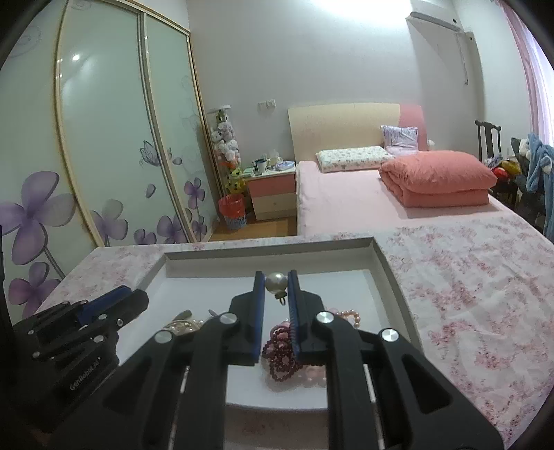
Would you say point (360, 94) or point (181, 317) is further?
point (360, 94)

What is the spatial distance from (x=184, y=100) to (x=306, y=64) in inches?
49.16

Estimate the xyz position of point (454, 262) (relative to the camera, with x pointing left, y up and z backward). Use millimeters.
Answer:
(-258, -53, -223)

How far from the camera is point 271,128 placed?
2013 mm

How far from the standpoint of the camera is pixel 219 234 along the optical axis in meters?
2.022

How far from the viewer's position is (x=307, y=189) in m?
1.437

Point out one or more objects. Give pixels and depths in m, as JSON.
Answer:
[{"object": "pearl earring", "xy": [275, 282], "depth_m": 0.124}]

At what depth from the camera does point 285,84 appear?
1.785 m

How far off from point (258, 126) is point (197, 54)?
116.2 centimetres

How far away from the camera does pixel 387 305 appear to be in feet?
0.647

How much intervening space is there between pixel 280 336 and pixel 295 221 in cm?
181.7

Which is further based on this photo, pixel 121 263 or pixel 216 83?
pixel 216 83

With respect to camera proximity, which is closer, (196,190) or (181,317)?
(181,317)

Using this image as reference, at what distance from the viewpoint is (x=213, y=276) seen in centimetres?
30.1

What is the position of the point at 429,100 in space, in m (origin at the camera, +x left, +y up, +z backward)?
(-1.710, 1.402, -1.592)

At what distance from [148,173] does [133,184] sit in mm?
166

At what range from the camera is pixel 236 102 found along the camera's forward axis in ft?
6.267

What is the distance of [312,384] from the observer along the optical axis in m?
0.144
